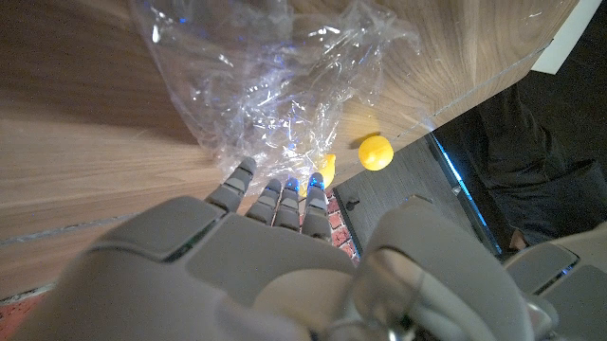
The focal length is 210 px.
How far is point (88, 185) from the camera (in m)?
0.161
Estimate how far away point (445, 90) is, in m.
0.339
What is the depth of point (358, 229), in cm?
213.1
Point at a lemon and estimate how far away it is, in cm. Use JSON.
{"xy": [376, 152], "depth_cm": 36.3}
